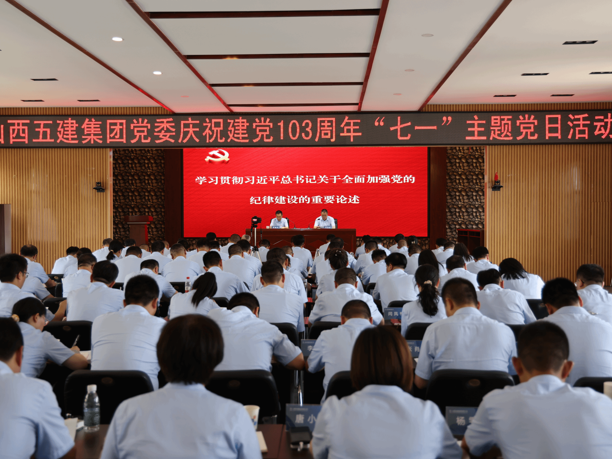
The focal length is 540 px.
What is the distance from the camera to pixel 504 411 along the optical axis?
1.73 metres

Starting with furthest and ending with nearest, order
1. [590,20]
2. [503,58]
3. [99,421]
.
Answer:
[503,58] > [590,20] > [99,421]

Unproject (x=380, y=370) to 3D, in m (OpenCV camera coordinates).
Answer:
(0.24, 0.45, 1.72)

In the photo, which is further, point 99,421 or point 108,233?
point 108,233

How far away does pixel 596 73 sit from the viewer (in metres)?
8.36

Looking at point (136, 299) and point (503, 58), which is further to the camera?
point (503, 58)

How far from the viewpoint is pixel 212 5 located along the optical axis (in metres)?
5.48

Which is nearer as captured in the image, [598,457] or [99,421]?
[598,457]

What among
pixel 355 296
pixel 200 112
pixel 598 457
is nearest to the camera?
pixel 598 457

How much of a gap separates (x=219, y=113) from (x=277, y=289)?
6.85m

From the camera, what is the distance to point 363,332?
70.3 inches

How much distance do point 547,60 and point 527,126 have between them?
253 cm

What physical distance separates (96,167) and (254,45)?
19.9ft

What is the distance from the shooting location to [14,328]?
1.98 metres

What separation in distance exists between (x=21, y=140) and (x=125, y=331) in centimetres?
885

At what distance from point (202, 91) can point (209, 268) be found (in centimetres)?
423

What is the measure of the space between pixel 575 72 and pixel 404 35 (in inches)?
141

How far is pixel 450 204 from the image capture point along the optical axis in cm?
1410

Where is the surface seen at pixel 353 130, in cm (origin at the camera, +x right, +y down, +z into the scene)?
(91, -188, 1022)

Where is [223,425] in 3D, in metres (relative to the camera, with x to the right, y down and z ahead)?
(-0.25, 0.59, 1.63)

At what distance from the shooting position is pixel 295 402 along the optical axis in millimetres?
3771

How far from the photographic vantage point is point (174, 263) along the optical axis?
6.73 m

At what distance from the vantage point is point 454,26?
605 cm
